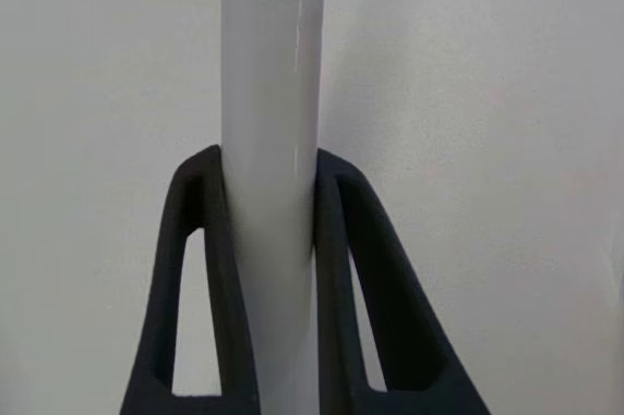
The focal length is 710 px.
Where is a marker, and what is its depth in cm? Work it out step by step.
Location: (273, 76)
Opposite edges: (223, 157), (315, 157)
Size in pixels = 315 - 223 = 92 px
Actual size ≈ 1.5 cm
Depth = focal length × actual size / size in pixels = 710 × 1.5 / 92 = 11.6 cm
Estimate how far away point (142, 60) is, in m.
0.212
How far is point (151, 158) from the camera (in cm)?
19.7
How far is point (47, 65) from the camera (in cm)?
21.8
